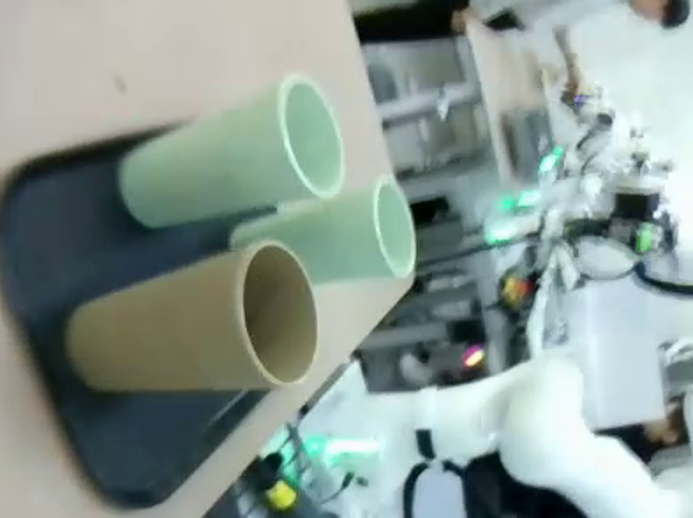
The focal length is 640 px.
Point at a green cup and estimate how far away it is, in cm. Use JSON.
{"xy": [268, 150], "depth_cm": 39.9}
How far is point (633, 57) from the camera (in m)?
4.268
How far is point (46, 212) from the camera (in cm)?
39.0
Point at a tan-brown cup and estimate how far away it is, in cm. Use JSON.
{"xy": [226, 321], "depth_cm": 33.3}
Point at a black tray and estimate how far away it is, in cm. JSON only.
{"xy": [69, 245], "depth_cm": 40.8}
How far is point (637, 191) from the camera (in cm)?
78.3
